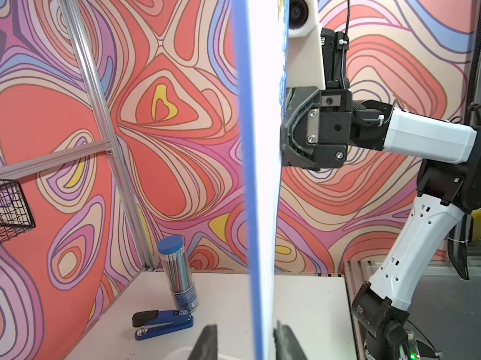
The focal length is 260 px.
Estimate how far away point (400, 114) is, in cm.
35.3
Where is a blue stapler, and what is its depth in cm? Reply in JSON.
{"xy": [154, 324], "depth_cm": 67.8}
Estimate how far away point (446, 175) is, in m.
0.412
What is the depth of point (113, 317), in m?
0.769
